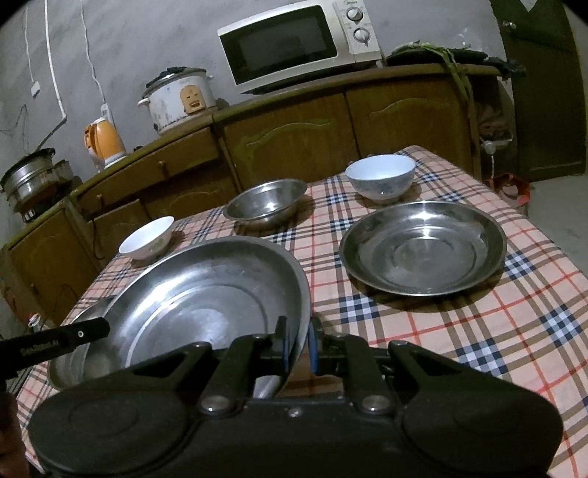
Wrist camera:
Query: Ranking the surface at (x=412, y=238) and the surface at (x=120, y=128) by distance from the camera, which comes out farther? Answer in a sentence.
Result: That's the surface at (x=120, y=128).
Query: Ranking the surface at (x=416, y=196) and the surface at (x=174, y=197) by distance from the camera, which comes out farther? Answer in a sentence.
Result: That's the surface at (x=174, y=197).
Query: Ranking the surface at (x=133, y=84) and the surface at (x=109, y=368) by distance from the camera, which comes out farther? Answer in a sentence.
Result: That's the surface at (x=133, y=84).
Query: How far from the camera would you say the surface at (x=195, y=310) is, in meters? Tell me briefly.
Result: Looks like 0.220 metres.
